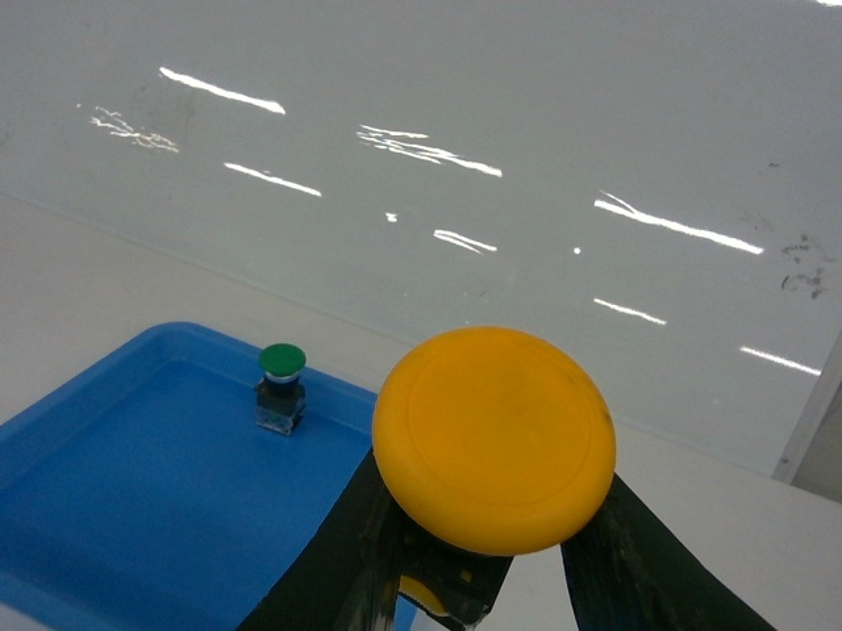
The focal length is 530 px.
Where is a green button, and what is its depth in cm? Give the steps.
Pixel: (282, 360)
Endpoints: (259, 360), (304, 360)
Size in the image = 304 − 259 = 45 px
Actual size ≈ 3.5 cm
Depth = focal length × actual size / size in the image = 530 × 3.5 / 45 = 41.2 cm
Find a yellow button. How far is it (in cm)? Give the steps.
Pixel: (492, 433)
Endpoints: (374, 441), (613, 441)
Size in the image = 613 − 374 = 239 px
Actual size ≈ 3.5 cm
Depth = focal length × actual size / size in the image = 530 × 3.5 / 239 = 7.8 cm
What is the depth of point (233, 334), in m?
0.564
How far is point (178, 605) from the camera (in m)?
0.332
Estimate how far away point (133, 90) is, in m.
0.664
